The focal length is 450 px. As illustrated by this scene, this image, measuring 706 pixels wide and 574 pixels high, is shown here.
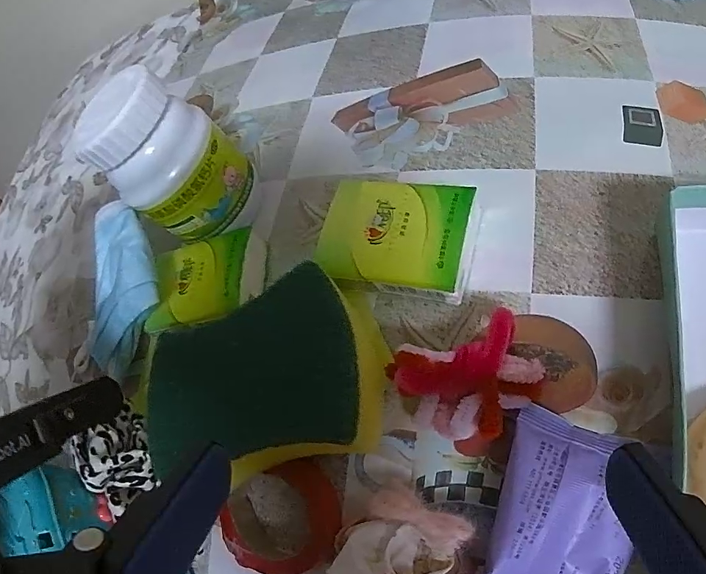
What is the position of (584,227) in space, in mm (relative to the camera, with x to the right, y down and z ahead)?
(97, -26, 173)

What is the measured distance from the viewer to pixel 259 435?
0.468 feet

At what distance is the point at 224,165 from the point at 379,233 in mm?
90

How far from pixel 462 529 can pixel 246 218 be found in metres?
0.184

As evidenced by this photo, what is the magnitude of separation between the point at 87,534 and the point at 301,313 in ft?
0.359

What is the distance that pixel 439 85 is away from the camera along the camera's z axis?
0.233 metres

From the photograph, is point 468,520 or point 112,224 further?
point 112,224

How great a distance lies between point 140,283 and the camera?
0.615 ft

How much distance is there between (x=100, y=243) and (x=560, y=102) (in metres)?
0.247

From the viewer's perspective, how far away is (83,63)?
0.532 m

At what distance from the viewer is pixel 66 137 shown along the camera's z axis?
1.409 ft

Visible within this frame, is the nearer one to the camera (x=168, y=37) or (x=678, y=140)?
(x=678, y=140)

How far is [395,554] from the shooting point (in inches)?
5.55

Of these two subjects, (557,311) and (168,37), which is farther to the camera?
(168,37)

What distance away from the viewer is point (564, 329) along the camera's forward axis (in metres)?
0.162

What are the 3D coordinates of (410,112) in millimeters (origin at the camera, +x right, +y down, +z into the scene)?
(29, -95, 233)

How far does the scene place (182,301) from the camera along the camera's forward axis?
0.692 feet

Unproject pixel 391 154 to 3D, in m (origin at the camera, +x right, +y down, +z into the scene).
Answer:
(0.019, -0.068, 0.226)

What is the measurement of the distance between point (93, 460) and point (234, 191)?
144 millimetres

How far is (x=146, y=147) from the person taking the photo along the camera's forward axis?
17.9 cm

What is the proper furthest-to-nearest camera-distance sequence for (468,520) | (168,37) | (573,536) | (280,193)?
(168,37) → (280,193) → (468,520) → (573,536)

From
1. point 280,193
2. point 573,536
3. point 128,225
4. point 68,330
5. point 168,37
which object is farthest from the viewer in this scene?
point 168,37

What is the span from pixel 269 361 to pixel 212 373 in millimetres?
27
